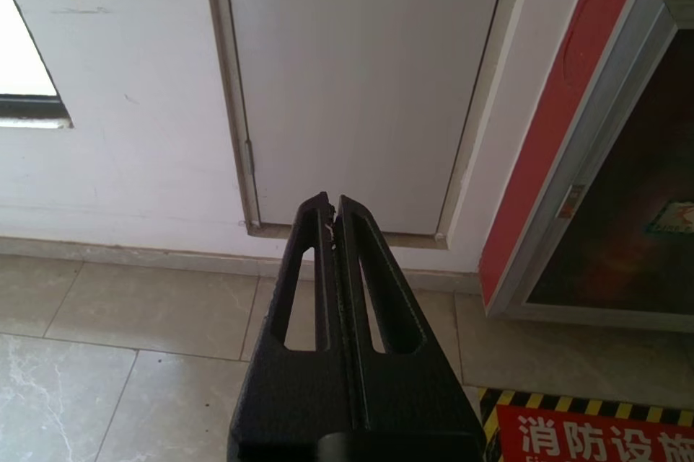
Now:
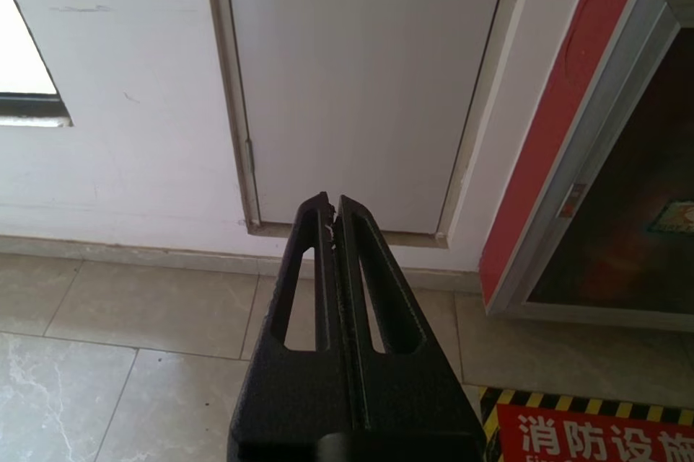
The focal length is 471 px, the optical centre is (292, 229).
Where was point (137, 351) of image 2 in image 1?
[137, 352]
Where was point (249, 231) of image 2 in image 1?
[249, 232]
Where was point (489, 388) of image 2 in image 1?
[489, 389]
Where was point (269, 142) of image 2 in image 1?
[269, 143]
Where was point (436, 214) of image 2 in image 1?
[436, 214]
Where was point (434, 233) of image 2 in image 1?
[434, 233]
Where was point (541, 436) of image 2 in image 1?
[541, 437]
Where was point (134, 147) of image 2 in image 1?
[134, 148]
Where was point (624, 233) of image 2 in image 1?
[623, 233]
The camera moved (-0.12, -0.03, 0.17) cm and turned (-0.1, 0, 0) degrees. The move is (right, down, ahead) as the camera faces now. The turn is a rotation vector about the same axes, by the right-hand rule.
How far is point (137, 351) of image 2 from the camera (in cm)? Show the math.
Same point in image 1: (137, 352)
Lens distortion: small
Without the rotation = (137, 352) rotated by (0.1, 0, 0) degrees = (137, 351)
Shift in x = 137 − 137 = 0 px, too small to triangulate
Depth by eye ≈ 132.9 cm
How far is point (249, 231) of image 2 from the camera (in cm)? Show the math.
Same point in image 1: (249, 232)
Lens distortion: small
Without the rotation = (249, 232) rotated by (0.1, 0, 0) degrees = (249, 231)
Shift in x = 249 − 249 = 0 px, too small to triangulate
Depth by eye ≈ 136.6 cm
